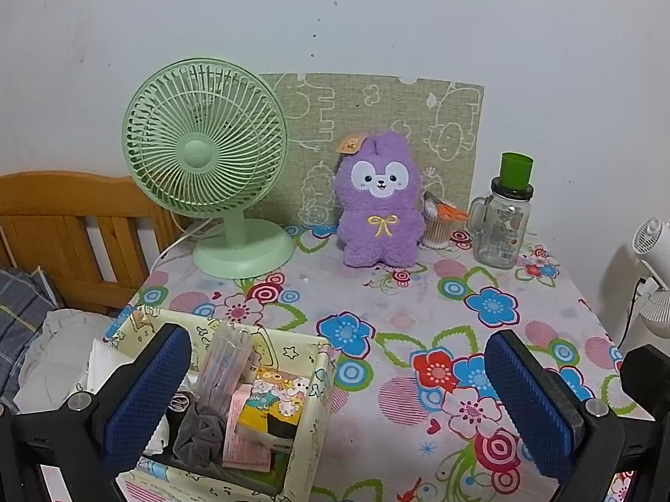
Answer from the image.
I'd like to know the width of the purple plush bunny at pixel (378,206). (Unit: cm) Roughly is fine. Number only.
13
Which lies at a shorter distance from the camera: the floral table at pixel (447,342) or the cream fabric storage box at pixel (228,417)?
cream fabric storage box
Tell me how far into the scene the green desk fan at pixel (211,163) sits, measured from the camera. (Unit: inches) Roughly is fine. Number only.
15
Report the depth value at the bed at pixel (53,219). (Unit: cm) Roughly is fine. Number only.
64
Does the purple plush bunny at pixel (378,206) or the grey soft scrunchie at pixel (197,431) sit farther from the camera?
purple plush bunny
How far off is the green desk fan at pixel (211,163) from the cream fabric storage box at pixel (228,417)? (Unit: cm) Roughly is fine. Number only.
26
